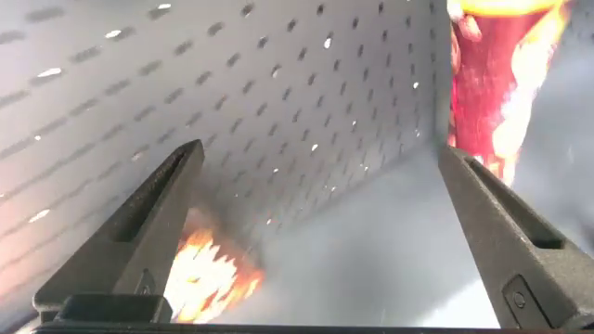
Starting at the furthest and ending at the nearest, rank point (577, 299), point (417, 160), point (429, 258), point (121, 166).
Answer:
1. point (417, 160)
2. point (429, 258)
3. point (121, 166)
4. point (577, 299)

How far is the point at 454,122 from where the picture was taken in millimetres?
295

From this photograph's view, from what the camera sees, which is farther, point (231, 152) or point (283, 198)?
point (283, 198)

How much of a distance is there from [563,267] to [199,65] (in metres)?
0.22

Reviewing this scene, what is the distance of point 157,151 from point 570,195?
0.39 meters

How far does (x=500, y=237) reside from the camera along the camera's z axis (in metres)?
0.09

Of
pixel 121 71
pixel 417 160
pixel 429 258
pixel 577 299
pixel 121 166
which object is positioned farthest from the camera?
pixel 417 160

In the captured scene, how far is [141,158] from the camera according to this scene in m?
0.25

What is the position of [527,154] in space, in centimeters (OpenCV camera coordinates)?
(25.6, -1.4, 33.6)

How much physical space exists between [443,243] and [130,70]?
1.034 feet

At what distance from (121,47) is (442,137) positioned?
35.5 centimetres

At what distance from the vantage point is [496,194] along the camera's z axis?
0.306ft

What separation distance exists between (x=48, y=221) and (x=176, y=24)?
19.3 centimetres

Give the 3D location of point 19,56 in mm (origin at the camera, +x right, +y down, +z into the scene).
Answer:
(-162, -64, 175)

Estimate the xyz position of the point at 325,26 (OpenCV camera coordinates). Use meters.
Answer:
(0.022, -0.113, 0.244)

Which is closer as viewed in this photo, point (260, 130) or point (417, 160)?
point (260, 130)

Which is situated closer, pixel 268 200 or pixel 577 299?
pixel 577 299

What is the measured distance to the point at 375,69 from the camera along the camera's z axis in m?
0.29

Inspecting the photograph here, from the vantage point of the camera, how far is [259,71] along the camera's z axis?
0.24 metres

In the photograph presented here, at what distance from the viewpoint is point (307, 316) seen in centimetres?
30.5

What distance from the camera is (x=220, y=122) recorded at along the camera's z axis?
10.11 inches

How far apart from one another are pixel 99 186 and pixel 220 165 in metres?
0.10

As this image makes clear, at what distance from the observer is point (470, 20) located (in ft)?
0.70
